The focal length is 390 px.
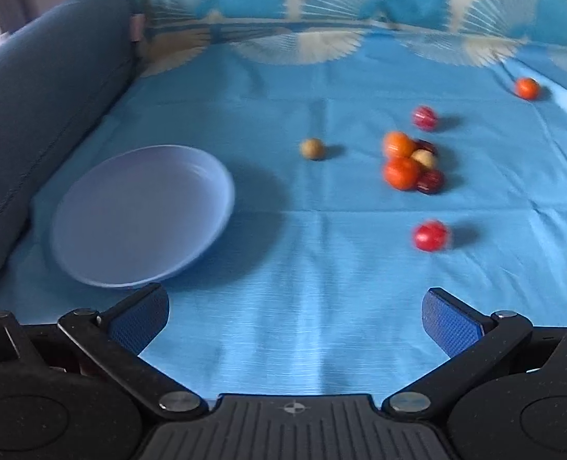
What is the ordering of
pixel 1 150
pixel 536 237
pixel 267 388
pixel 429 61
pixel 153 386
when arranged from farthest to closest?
1. pixel 429 61
2. pixel 1 150
3. pixel 536 237
4. pixel 267 388
5. pixel 153 386

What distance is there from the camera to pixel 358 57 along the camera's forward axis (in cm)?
59.0

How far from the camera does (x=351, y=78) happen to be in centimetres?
54.7

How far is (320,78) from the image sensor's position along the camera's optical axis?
1.823ft

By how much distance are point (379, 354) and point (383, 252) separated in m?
0.100

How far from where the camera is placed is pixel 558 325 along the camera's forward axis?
266 mm

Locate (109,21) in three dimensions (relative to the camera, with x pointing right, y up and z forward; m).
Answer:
(-0.308, 0.357, 0.563)

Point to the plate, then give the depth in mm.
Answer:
[81,244], 359 mm

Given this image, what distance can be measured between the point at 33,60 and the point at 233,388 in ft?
1.600

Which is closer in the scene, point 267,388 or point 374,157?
point 267,388

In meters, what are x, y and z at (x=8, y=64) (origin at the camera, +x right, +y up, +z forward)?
(-0.372, 0.209, 0.391)

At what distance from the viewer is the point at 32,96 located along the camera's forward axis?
0.413 meters

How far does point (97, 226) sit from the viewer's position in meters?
0.379

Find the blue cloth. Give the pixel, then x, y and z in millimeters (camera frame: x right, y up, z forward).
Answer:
(299, 264), at (14, -30, 343)

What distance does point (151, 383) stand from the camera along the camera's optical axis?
6.6 centimetres

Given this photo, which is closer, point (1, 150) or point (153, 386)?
point (153, 386)

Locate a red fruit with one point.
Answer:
(430,236)

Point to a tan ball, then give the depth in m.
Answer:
(312, 148), 0.433 m

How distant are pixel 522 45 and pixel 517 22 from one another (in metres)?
0.045

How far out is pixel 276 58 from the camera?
612 millimetres

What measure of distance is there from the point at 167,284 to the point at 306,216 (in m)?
0.147
